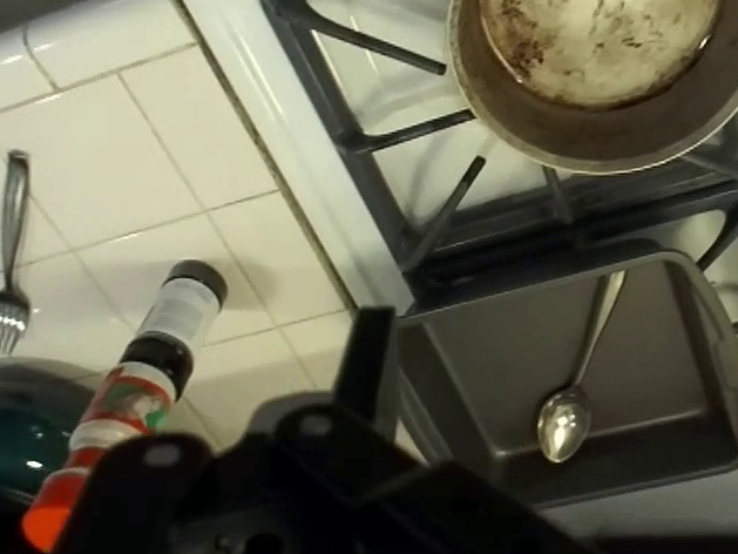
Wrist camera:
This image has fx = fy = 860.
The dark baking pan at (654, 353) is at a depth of 633 millimetres.
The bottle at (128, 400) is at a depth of 533 millimetres.
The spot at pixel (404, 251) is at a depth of 615 millimetres.
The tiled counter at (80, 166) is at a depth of 612 millimetres.
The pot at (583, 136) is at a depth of 486 millimetres.
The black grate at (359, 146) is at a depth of 566 millimetres.
